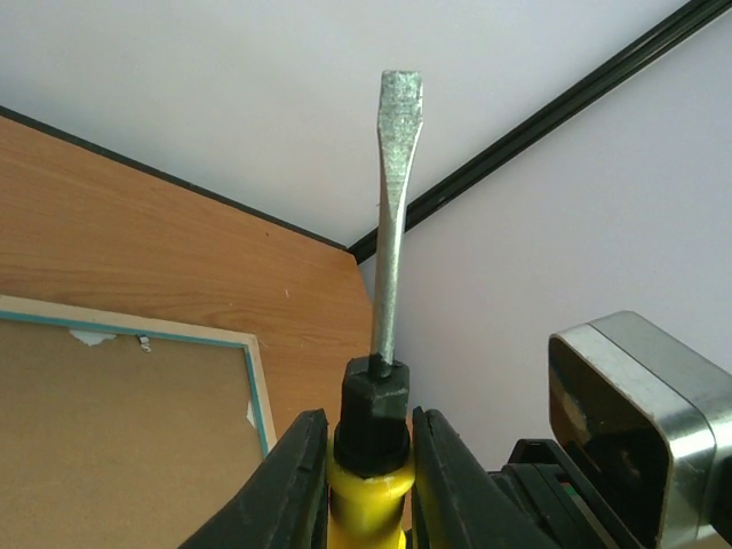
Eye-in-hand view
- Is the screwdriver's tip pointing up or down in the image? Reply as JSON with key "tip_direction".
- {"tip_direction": "up"}
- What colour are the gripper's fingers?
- The gripper's fingers are black.
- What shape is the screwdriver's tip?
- The tip is a flat, straight-edged blade.
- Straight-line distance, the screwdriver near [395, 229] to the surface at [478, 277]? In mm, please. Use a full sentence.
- Taking depth into account, the screwdriver near [395, 229] and the surface at [478, 277] are 684 mm apart.
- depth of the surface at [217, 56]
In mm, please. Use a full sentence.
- From the viewpoint of this photo, the surface at [217, 56] is 473 mm away.
